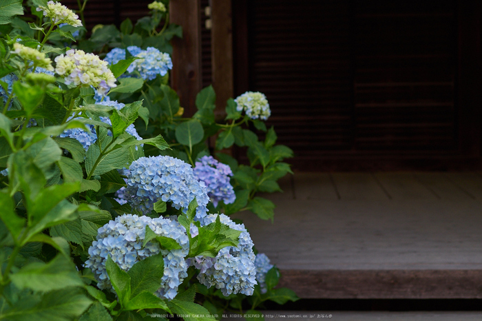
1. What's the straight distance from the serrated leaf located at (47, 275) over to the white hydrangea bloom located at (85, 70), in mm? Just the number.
409
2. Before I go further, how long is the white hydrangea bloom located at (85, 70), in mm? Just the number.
118
